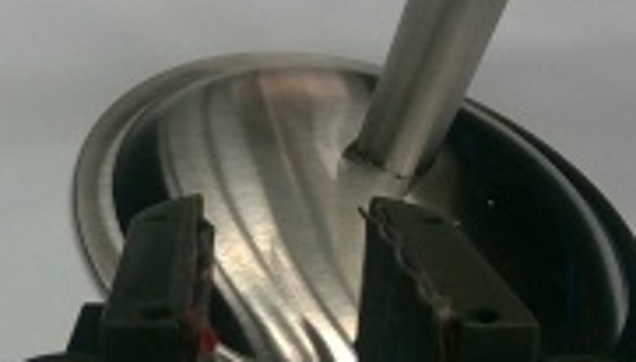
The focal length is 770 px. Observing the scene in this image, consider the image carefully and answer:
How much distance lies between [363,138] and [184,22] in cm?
10.6

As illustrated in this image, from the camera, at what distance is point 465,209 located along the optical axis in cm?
20.1

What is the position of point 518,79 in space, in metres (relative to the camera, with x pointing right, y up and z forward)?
(0.069, 0.035, 0.284)

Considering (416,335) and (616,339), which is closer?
(416,335)

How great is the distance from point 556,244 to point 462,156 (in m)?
0.03

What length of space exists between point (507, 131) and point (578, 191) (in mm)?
26

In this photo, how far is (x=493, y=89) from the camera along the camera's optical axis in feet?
0.90

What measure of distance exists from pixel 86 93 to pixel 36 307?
81 mm

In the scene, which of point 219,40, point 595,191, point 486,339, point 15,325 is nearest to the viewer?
point 486,339

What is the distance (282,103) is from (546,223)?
0.256 feet

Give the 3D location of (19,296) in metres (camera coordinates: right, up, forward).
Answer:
(-0.062, -0.024, 0.150)

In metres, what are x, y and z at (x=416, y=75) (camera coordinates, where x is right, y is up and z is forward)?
(0.020, 0.021, 0.164)

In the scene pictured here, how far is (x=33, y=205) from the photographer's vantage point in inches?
6.77

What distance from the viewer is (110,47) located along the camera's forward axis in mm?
234

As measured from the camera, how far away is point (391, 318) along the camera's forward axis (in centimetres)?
9.0

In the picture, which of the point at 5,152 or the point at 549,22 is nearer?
the point at 5,152

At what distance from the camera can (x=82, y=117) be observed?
20.3 cm

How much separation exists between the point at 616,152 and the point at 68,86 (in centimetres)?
17.3

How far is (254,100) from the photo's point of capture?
0.22 m

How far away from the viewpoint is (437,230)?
0.317 feet

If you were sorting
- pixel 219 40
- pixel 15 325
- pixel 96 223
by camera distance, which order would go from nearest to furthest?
1. pixel 15 325
2. pixel 96 223
3. pixel 219 40

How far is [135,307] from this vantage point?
0.244 ft
